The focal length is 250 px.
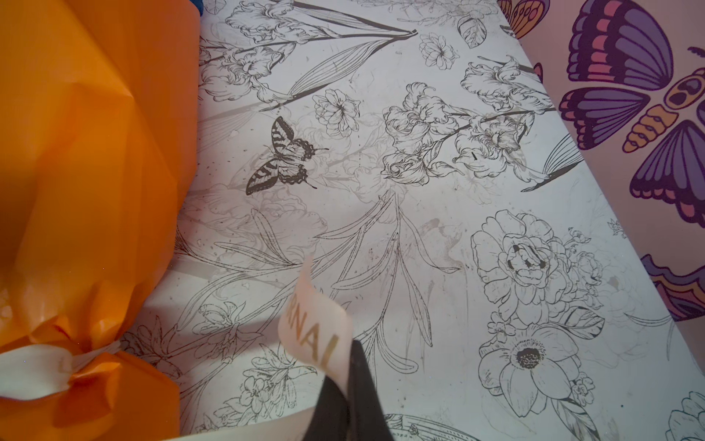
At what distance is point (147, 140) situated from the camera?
0.157 metres

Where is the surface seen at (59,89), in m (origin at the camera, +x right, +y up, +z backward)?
(-0.165, 0.067, -0.143)

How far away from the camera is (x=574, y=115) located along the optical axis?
36.6 cm

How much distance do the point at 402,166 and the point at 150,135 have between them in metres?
0.217

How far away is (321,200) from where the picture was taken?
0.801ft

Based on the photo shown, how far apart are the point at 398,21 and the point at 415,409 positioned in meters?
0.431

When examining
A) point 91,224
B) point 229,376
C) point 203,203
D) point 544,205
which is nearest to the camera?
point 91,224

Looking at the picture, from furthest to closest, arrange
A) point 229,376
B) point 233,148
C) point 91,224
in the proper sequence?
point 233,148, point 229,376, point 91,224

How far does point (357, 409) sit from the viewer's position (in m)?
0.063

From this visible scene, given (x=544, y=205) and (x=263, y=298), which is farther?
(x=544, y=205)

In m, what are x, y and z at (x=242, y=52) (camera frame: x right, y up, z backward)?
(-0.124, 0.182, -0.298)

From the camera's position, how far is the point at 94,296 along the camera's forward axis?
13.6 centimetres

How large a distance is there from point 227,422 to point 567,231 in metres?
0.355

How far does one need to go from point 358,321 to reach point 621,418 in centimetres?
23.4

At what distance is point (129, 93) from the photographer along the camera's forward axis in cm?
15.3

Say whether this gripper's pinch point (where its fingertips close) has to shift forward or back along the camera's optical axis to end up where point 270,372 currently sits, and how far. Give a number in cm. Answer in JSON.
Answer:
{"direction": "forward", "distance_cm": 9.5}

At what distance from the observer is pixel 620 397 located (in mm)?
215

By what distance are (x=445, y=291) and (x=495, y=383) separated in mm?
76

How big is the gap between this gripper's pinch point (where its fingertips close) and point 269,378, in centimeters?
12.8

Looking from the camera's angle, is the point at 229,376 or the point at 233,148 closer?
the point at 229,376

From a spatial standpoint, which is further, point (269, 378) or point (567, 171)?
point (567, 171)

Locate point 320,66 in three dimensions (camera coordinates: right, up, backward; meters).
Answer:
(-0.031, 0.171, -0.306)

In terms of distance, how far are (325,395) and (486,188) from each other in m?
0.271

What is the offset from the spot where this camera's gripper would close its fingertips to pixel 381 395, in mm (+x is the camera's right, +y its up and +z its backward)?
(29, -82, -99)

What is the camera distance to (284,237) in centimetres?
22.7

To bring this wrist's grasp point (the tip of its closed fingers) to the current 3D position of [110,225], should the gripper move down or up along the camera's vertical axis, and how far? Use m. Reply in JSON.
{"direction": "up", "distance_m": 0.045}

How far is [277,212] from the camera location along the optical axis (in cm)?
23.4
